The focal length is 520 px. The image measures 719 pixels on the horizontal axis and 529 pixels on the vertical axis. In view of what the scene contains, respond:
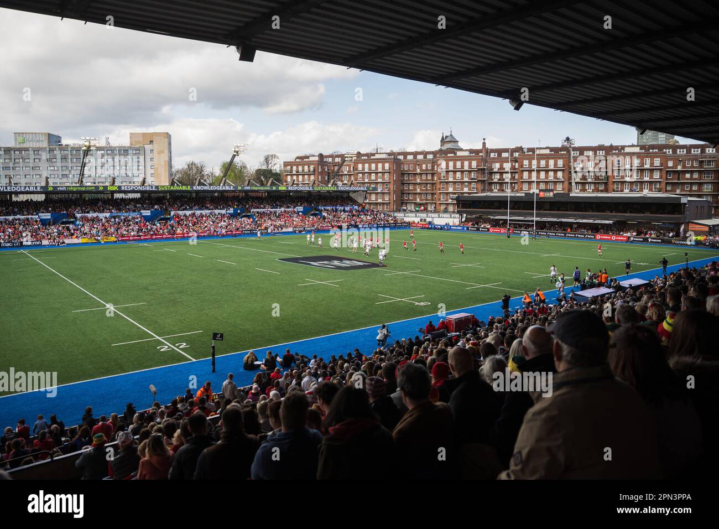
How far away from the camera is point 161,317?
84.0 feet

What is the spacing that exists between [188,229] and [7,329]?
50.4 metres

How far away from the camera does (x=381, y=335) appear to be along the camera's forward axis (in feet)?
67.5

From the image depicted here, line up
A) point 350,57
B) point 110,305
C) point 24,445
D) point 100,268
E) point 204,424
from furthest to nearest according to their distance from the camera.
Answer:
point 100,268 → point 110,305 → point 350,57 → point 24,445 → point 204,424

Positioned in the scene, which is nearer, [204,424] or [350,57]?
[204,424]

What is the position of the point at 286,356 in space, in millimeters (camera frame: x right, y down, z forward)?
(-2467, 3105, 17719)

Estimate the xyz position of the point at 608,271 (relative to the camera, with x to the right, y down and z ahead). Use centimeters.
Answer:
(1923, 53, 4041)

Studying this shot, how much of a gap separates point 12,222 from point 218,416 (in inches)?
2674

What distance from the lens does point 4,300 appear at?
95.9 ft

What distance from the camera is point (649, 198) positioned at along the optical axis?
74.2 meters

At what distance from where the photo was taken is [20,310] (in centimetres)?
2694

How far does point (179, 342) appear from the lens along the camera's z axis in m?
21.6

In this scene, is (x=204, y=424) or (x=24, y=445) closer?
(x=204, y=424)

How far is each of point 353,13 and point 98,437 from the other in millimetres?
9143

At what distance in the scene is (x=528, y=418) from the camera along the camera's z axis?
2623 mm

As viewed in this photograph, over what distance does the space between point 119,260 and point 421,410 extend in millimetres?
47484

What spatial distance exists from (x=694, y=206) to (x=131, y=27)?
80.4 metres

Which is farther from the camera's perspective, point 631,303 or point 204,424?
point 631,303

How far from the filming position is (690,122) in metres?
21.7

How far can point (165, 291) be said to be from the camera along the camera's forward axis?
106 ft

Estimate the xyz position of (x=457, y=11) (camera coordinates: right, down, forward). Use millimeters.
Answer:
(2028, -5257, 10852)

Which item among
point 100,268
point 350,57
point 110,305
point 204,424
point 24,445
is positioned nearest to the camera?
point 204,424

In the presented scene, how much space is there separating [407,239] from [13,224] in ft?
160
